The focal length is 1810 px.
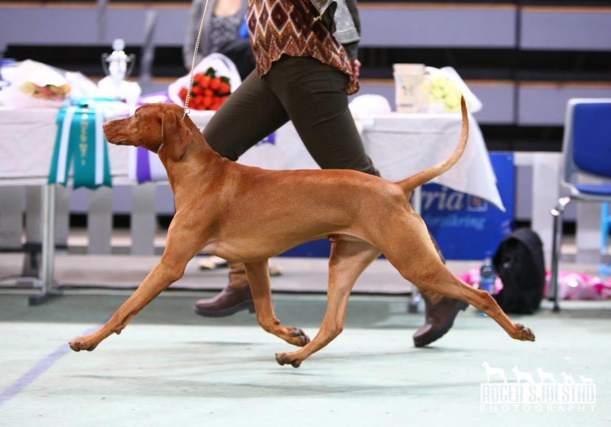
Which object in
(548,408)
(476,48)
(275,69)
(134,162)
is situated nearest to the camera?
(548,408)

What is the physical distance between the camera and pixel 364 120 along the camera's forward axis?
864 cm

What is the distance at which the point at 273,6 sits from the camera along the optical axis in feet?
20.4

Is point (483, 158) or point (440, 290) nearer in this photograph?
point (440, 290)

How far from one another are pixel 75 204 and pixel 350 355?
995 cm

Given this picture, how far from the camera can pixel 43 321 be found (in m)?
8.14

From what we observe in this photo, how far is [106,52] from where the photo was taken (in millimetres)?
17125

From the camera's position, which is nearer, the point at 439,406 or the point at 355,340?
the point at 439,406

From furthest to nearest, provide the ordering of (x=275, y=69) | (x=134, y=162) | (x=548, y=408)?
(x=134, y=162) > (x=275, y=69) > (x=548, y=408)

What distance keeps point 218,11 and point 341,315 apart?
6011 mm

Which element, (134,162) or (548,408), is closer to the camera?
(548,408)

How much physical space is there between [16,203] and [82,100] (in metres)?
2.04

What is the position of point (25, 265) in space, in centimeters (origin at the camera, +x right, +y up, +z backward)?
(-162, -30, -1052)

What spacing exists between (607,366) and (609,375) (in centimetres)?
30

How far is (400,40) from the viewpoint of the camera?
1711 cm

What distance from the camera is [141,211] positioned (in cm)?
1127

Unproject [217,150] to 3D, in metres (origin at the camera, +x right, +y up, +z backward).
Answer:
(-0.32, 0.23, -6.65)

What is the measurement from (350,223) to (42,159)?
3.28 metres

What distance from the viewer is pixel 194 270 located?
1181 centimetres

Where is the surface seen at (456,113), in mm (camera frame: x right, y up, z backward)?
(747, 493, -8969)

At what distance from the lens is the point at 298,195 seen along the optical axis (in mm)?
5809

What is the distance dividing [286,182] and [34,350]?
4.69 ft

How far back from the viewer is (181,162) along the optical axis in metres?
5.95
